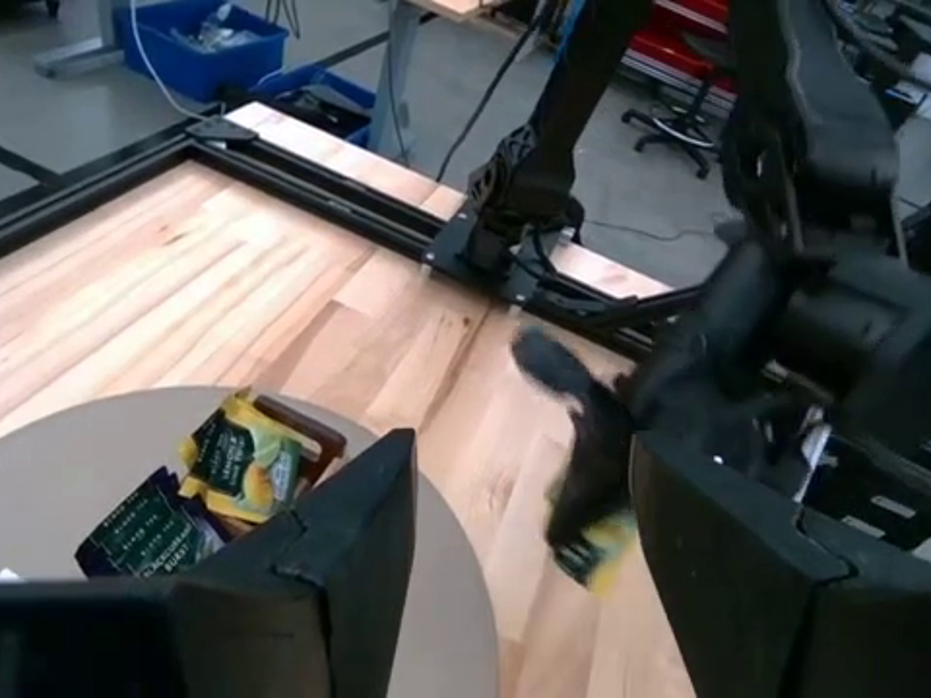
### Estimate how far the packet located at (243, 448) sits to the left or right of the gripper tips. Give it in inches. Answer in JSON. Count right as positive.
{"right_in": -6.0}

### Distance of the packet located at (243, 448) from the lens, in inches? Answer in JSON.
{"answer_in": 15.3}

